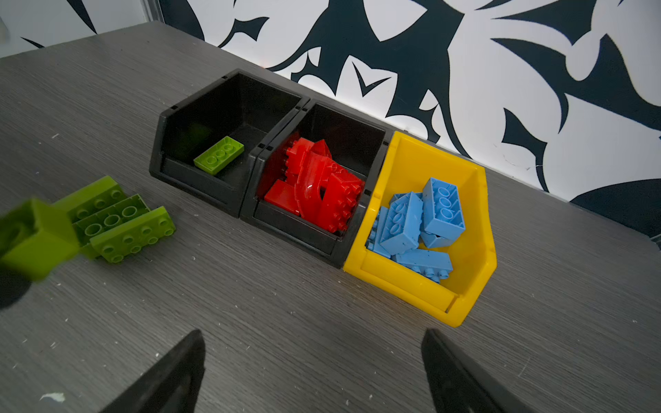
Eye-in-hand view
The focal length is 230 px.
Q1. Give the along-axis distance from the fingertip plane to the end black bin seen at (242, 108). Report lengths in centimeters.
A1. About 33.3 centimeters.

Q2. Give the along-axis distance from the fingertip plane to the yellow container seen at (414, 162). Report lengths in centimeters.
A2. About 23.5 centimeters.

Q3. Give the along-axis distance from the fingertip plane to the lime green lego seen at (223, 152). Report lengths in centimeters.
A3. About 25.7 centimeters.

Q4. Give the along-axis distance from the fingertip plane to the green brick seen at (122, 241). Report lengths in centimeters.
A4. About 12.0 centimeters.

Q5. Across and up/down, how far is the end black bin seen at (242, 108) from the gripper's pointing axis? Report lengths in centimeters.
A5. Left by 12.8 centimeters / up by 5.6 centimeters.

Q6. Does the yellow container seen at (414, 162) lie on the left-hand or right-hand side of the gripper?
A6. Right.

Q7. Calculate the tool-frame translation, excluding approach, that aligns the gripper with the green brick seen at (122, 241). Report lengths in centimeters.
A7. Left by 19.0 centimeters / down by 3.8 centimeters.

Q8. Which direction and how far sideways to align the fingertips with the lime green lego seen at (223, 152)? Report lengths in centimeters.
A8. Left by 13.7 centimeters.

